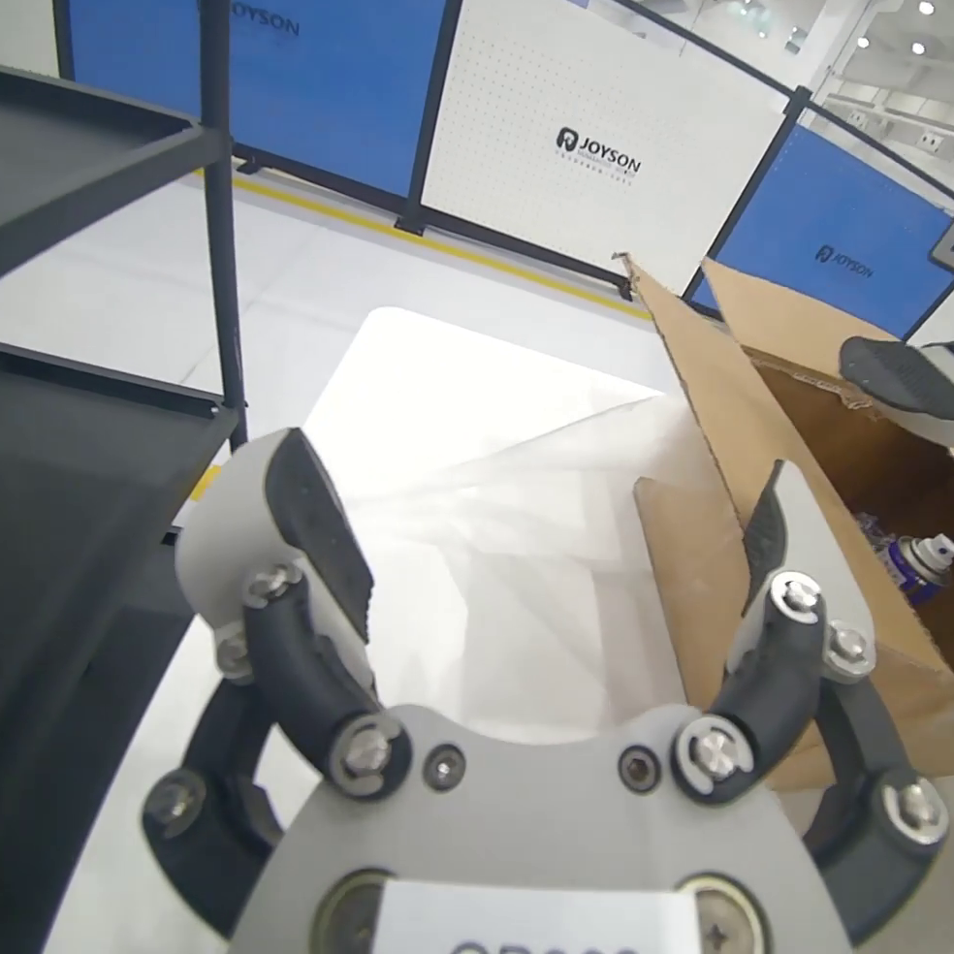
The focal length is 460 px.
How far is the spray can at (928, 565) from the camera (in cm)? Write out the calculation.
Real size ≈ 4.1 cm
Edges: (906, 536), (943, 586)
Size in pixels = √((943 - 906)² + (586 - 536)²) = 62 px
Depth = focal length × real size / size in pixels = 460 × 4.1 / 62 = 30.4 cm
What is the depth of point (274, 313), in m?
1.45
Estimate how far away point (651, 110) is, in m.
1.97
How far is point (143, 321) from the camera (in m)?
1.21
